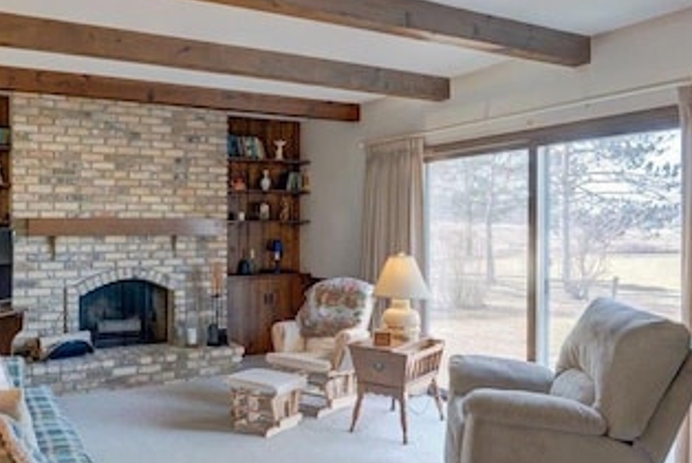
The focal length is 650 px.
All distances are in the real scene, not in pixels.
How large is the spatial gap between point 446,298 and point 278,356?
1.46 m

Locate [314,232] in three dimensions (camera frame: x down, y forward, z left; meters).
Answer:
(0.01, 7.03, 0.38)

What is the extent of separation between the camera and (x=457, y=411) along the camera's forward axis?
3.35m

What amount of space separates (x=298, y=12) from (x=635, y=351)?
7.03ft

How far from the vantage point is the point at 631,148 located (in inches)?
164

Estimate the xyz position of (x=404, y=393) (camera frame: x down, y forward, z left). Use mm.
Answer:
(1030, 4245, -345)

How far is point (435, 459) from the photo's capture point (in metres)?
4.00

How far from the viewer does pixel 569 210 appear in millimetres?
4503

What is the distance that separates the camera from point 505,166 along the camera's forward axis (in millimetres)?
4977

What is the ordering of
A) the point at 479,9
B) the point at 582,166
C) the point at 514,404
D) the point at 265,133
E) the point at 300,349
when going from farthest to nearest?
the point at 265,133
the point at 300,349
the point at 582,166
the point at 479,9
the point at 514,404

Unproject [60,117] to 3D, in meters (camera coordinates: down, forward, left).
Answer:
(-1.01, 5.48, 2.55)

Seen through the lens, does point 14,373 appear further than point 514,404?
Yes

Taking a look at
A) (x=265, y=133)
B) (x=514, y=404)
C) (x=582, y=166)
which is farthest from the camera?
(x=265, y=133)

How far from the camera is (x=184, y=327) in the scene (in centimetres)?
614

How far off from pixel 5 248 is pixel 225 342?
88.8 inches

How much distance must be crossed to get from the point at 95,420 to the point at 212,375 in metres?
1.53

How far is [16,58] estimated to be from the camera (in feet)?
14.2

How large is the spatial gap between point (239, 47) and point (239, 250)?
301 cm

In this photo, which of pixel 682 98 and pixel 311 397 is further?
pixel 311 397

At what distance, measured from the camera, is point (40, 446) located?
2.62 metres

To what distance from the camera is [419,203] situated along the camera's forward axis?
18.3 ft

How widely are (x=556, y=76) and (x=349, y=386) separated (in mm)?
2692
